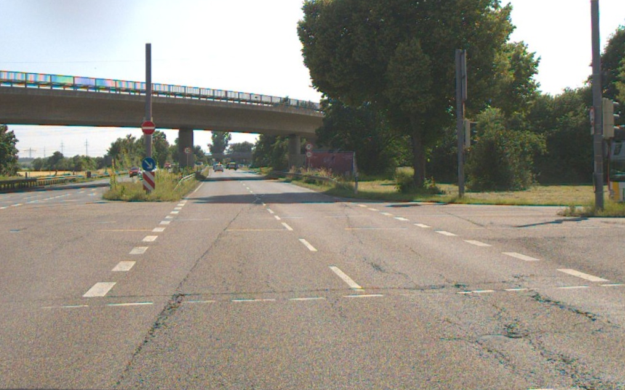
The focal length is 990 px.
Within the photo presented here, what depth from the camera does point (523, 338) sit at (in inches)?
361

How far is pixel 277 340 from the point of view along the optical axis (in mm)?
8816

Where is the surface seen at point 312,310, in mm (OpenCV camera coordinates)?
(-7, 1177, 10734)

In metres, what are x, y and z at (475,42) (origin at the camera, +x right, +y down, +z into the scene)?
(8.42, -7.56, 51.85)

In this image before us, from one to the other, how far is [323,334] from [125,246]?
10110 millimetres

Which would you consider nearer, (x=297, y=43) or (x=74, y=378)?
(x=74, y=378)

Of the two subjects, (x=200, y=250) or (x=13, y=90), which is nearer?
(x=200, y=250)

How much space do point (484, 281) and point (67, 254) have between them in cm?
753

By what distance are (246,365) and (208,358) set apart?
40 centimetres

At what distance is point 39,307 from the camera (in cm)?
1070

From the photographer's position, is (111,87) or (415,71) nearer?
(415,71)

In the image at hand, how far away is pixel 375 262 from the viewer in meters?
16.0

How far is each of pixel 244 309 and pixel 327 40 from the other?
140 ft

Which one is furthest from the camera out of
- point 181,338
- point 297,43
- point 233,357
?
point 297,43

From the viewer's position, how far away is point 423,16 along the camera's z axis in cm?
5246

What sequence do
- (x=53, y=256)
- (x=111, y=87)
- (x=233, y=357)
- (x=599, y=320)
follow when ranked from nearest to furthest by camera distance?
(x=233, y=357) → (x=599, y=320) → (x=53, y=256) → (x=111, y=87)

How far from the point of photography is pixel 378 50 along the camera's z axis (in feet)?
169

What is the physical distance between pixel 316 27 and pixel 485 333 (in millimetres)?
43987

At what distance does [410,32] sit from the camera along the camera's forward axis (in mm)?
52324

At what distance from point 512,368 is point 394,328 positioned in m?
1.78

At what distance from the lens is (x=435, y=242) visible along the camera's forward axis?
20375 mm

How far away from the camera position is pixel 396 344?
28.2 ft

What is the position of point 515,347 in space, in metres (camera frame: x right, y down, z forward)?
(1.72, 1.24, 8.67)
